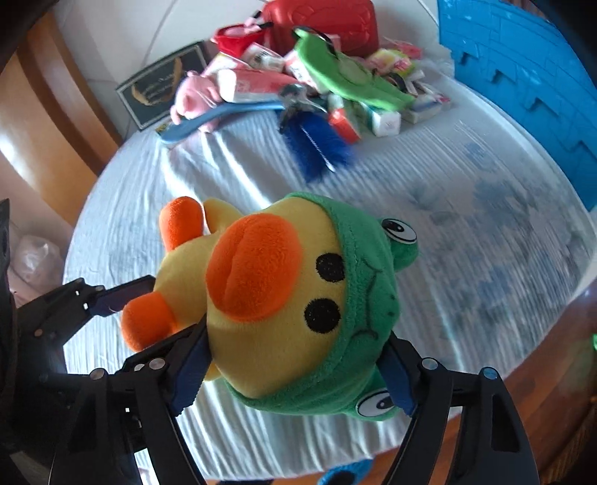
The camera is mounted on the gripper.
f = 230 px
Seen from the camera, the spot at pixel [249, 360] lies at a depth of 83 mm.
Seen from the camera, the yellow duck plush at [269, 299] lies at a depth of 79 mm.
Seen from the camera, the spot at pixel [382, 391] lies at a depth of 92 mm.
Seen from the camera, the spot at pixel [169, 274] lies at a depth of 125 mm.
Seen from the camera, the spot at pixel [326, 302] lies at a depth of 81 mm.
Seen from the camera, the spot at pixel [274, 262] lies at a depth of 80 mm.
